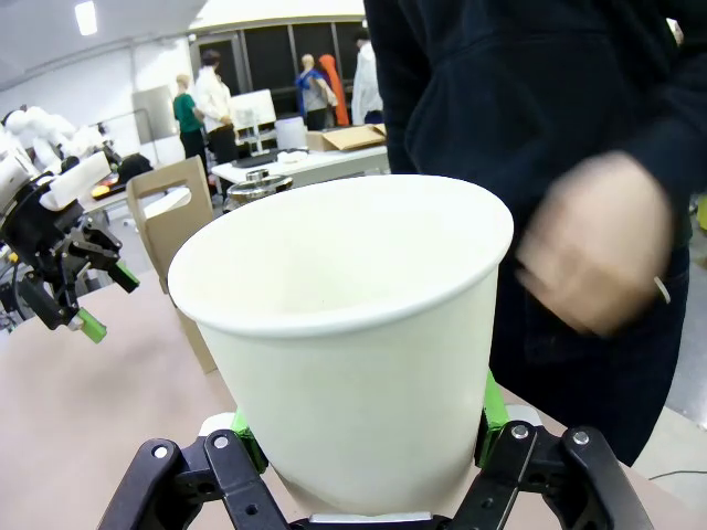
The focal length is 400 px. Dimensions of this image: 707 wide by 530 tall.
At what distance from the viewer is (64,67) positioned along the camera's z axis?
428.8 cm

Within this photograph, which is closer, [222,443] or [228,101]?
[222,443]

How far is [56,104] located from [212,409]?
644.2 cm

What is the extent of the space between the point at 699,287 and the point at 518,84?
2.653m

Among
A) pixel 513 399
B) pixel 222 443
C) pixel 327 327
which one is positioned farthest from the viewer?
pixel 513 399

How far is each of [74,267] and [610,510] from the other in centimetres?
46.6

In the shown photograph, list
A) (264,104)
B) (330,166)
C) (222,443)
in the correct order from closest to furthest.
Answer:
(222,443) < (330,166) < (264,104)

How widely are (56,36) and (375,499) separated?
554.0 centimetres

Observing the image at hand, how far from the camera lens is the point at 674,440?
1.038 metres

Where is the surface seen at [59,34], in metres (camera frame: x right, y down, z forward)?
(-3.479, -2.825, 3.172)

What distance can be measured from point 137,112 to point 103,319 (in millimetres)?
6073

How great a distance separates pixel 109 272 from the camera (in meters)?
0.423

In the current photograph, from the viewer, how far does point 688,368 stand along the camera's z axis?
1.370 meters

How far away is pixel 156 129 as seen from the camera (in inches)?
216.49

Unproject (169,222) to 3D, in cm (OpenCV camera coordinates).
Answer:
(-21.9, -6.1, 44.1)

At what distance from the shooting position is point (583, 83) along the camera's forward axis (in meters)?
0.230

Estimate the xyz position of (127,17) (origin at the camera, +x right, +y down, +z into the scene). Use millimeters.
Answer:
(-2817, -3200, 3691)

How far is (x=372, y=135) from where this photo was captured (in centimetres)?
171.0

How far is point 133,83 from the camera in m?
5.068

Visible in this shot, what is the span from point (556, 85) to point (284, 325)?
0.901 feet

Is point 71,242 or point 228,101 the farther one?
point 228,101

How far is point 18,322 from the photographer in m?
1.564

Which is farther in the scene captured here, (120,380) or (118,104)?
(118,104)
